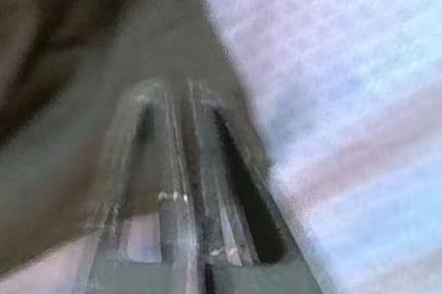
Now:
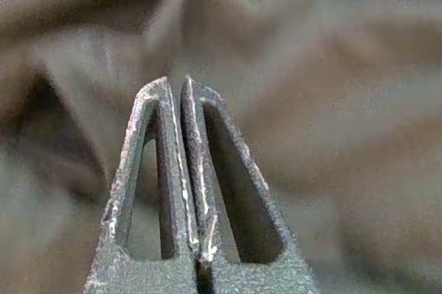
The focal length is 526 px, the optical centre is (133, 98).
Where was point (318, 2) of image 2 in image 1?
out of view
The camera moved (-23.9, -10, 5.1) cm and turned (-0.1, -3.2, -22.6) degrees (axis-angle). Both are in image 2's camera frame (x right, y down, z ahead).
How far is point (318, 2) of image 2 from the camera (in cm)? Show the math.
Same point in image 1: out of view, so can't triangulate
Depth ≈ 15.6 cm
